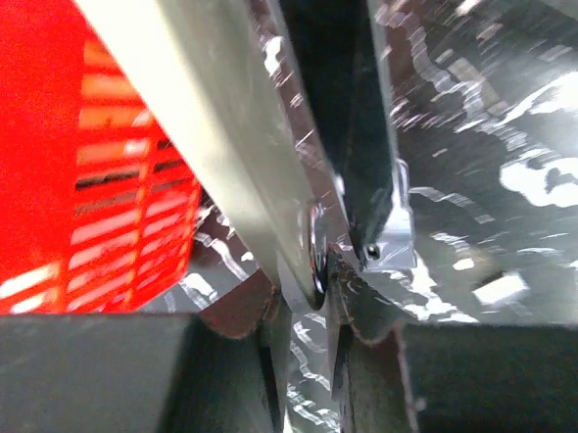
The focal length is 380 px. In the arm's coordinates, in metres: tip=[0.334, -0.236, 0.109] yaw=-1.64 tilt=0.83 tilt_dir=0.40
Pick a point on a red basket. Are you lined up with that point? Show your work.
Red basket: at (99, 193)
Spot straight below the gripper: (378, 214)
Error right in the image ≈ -0.125 m
Error up in the image ≈ 0.014 m
Image right, in the arm's axes = (cos(yaw), sin(yaw)) = (cos(-1.64), sin(-1.64)) = (-0.069, -0.998)
Image up, in the arm's axes = (-sin(yaw), cos(yaw)) = (0.998, -0.069)
Move = error right × image right + error up × image up = -0.125 × (-0.069, -0.998) + 0.014 × (0.998, -0.069) = (0.023, 0.124) m
Target = tip + move = (0.334, -0.236) + (0.023, 0.124) = (0.357, -0.112) m
Length of the move = √(0.023² + 0.124²) = 0.126 m
Lined up (within 0.02 m)? 0.126 ≥ 0.02, so no
